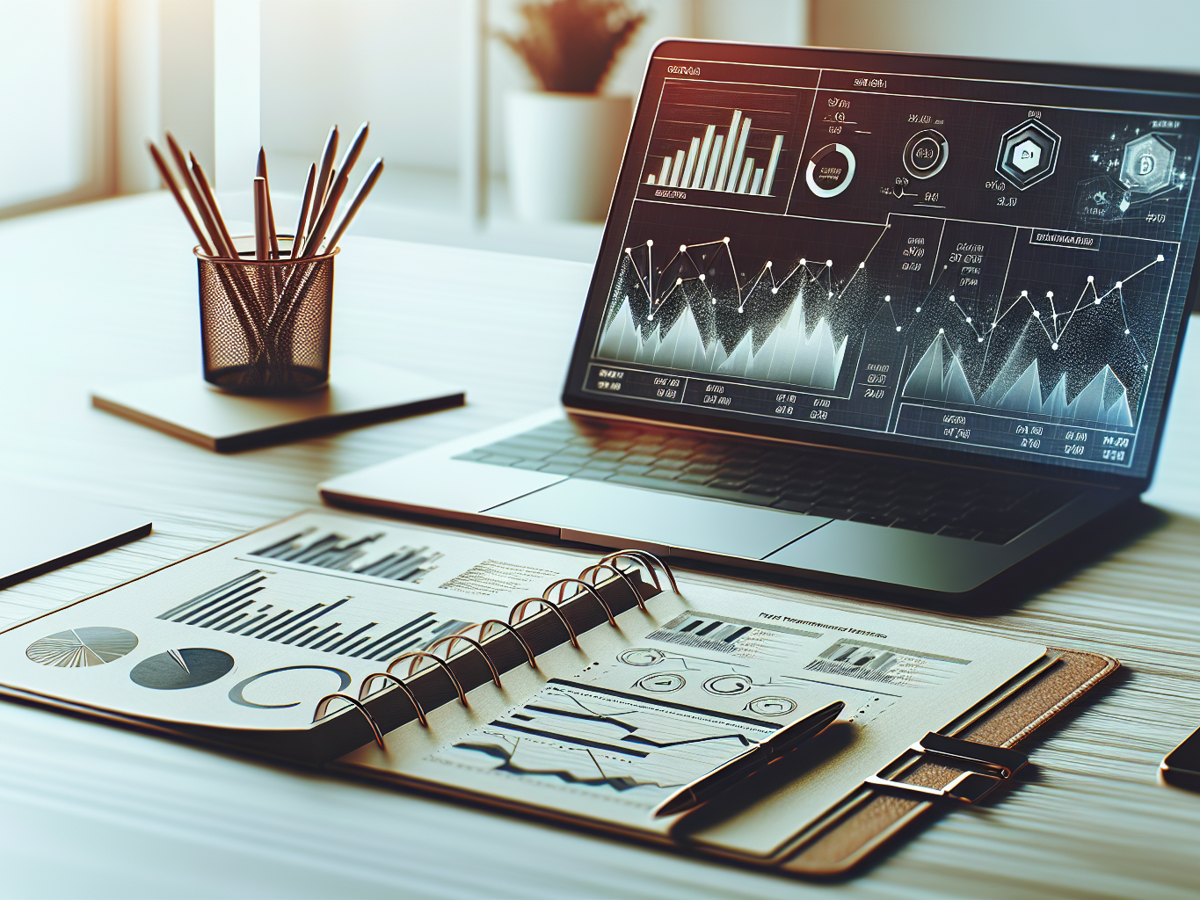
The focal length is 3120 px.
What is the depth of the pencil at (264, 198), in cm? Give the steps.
Edge pixels: (262, 148), (267, 259)
True size across the line of sight ~ 5.8 cm
Size in pixels = sqrt((267 - 262)**2 + (259 - 148)**2) = 111 px
Distance = focal length * true size / size in pixels = 3120 * 5.8 / 111 = 163.0 cm
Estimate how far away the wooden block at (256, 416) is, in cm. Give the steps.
Edge pixels: (93, 393), (463, 402)
True size across the line of sight ~ 19.1 cm
Size in pixels = sqrt((463 - 93)**2 + (402 - 393)**2) = 370 px
Distance = focal length * true size / size in pixels = 3120 * 19.1 / 370 = 161.1 cm
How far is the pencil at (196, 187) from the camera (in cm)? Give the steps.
Edge pixels: (170, 132), (230, 258)
True size across the line of sight ~ 7.1 cm
Size in pixels = sqrt((230 - 170)**2 + (258 - 132)**2) = 140 px
Distance = focal length * true size / size in pixels = 3120 * 7.1 / 140 = 158.2 cm
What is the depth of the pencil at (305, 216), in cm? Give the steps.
Edge pixels: (314, 163), (294, 258)
True size across the line of sight ~ 5.0 cm
Size in pixels = sqrt((314 - 294)**2 + (258 - 163)**2) = 97 px
Distance = focal length * true size / size in pixels = 3120 * 5.0 / 97 = 160.8 cm
